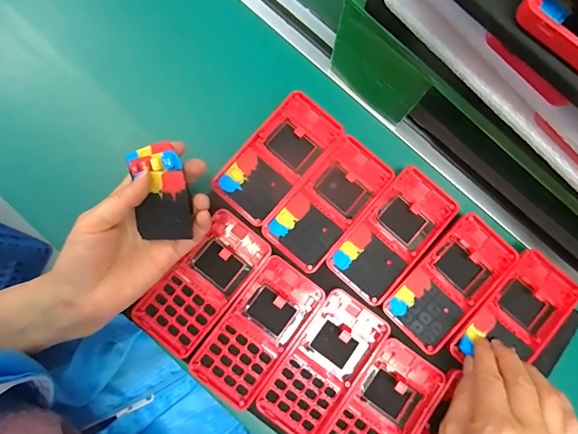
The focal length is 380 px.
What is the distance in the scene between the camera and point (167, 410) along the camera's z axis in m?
0.38

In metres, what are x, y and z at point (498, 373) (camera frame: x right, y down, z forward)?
(0.161, 0.120, 0.294)

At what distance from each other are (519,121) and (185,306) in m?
0.29

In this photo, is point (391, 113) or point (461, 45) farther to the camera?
point (391, 113)

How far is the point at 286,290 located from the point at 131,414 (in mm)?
196

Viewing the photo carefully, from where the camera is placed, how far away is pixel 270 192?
0.34 m

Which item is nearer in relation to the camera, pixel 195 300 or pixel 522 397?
pixel 522 397

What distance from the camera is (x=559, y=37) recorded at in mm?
181

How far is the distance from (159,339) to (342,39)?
303 mm

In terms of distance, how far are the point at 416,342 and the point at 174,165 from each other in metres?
0.26

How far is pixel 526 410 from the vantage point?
267mm

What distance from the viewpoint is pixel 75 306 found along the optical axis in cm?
29.6

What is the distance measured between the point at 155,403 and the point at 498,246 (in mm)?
364

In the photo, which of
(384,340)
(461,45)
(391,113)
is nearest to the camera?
(461,45)

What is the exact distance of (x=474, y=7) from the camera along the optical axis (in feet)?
0.65

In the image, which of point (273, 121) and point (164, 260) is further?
point (273, 121)

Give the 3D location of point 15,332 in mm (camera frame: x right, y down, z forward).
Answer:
(-225, 95, 315)

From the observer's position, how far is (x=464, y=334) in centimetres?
33.5

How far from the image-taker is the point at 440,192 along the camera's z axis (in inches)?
13.92

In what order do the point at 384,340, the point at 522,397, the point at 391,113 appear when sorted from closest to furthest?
1. the point at 522,397
2. the point at 384,340
3. the point at 391,113

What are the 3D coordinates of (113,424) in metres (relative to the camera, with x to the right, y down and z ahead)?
(-0.163, 0.192, 0.355)

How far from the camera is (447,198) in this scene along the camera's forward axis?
35.0cm

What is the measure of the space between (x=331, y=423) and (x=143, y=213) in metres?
0.23
